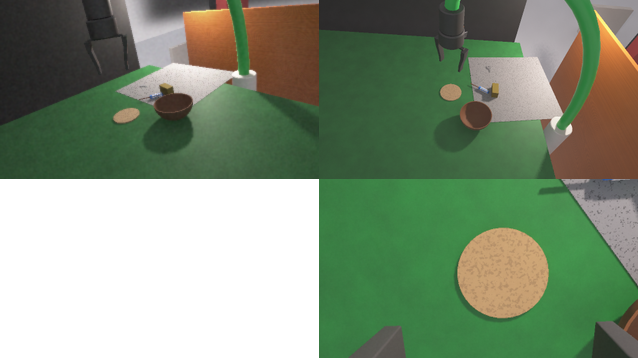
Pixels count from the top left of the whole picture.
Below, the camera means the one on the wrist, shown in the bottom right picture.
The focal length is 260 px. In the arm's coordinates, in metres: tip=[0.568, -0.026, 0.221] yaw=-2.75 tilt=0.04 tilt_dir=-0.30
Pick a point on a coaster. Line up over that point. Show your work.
Coaster: at (503, 273)
Where the gripper would land: (502, 274)
Gap right in the image ≈ 0.000 m
Gap up in the image ≈ 0.001 m
Image right, in the arm's axes = (cos(yaw), sin(yaw)) = (cos(-2.75), sin(-2.75)) = (-0.924, -0.382)
Image up, in the arm's axes = (-sin(yaw), cos(yaw)) = (0.382, -0.924)
Move = gap right × image right + gap up × image up = 0.000 × (-0.924, -0.382) + 0.001 × (0.382, -0.924) = (0.000, -0.001) m
New position = tip + move = (0.568, -0.026) + (0.000, -0.001) = (0.568, -0.027) m
Length of the move = √(0.000² + (-0.001)²) = 0.001 m
Lined up to begin with (within 0.02 m)? 0.001 < 0.02, so yes
